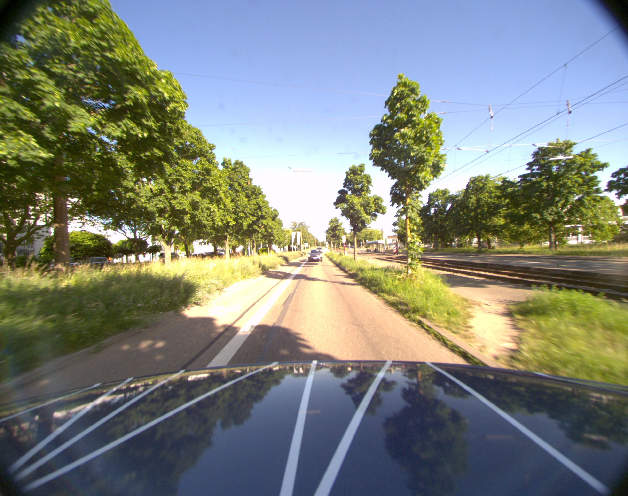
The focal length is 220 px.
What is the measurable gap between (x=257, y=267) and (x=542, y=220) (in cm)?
3700

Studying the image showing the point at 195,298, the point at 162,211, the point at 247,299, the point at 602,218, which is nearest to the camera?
the point at 195,298

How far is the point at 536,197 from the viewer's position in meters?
25.9

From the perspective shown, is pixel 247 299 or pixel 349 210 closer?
pixel 247 299

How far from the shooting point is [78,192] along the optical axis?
9.20 meters

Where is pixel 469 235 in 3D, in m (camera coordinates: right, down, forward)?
(29.23, -2.85, 41.77)

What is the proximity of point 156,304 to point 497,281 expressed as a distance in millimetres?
13417

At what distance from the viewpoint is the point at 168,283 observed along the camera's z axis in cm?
699

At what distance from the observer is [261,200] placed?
28.5m

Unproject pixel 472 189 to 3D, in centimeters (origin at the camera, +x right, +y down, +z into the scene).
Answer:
(2668, -1038, 3732)

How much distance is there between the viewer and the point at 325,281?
11.3 m

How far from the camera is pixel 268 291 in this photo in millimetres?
8980

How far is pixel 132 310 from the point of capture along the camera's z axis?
15.0 ft

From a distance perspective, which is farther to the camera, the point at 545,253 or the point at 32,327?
the point at 545,253

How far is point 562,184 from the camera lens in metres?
23.2

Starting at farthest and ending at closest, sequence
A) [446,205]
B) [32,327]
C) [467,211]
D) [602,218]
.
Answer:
[446,205]
[467,211]
[602,218]
[32,327]

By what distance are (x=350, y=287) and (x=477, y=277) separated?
24.5ft

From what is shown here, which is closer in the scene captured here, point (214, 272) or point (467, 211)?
point (214, 272)

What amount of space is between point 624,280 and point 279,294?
541 inches

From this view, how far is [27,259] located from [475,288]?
1557 inches

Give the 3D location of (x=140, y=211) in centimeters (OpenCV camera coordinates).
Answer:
(-1227, -273, 1548)

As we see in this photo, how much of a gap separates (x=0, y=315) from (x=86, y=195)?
7.81 m

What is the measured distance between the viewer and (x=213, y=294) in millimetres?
6938
